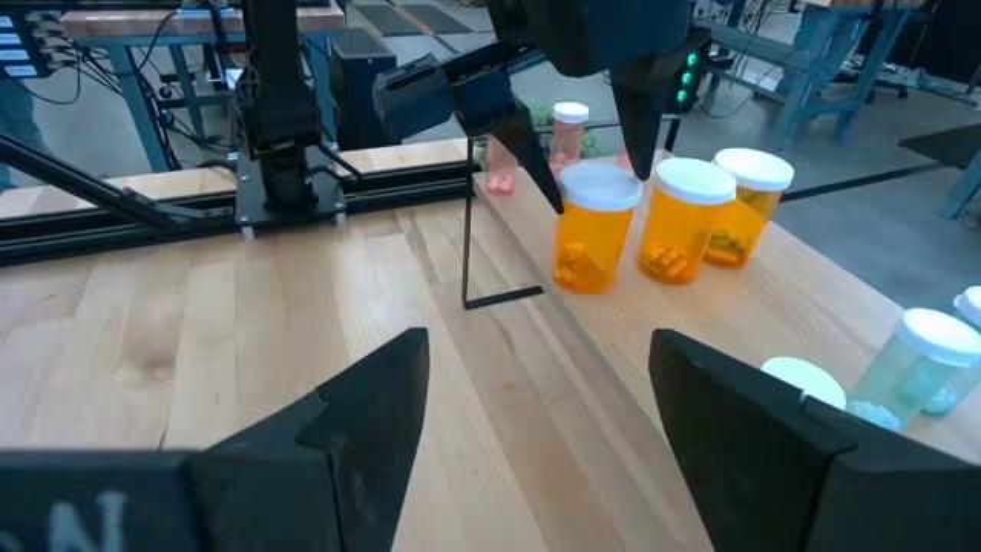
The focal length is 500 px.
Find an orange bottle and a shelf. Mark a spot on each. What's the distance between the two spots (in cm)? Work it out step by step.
Orange bottle: pixel (595, 230), depth ~ 27.9 cm
Shelf: pixel (859, 331), depth ~ 27.6 cm
Difference in the image plane ~ 15.9 cm
Depth difference = 27.9 - 27.6 = 0.3 cm
Distance = sqrt(difference in the image plane**2 + depth difference**2) = sqrt(15.9**2 + 0.3**2) = 15.9 cm
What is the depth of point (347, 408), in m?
0.07
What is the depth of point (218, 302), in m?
0.49
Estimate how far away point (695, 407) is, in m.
0.09
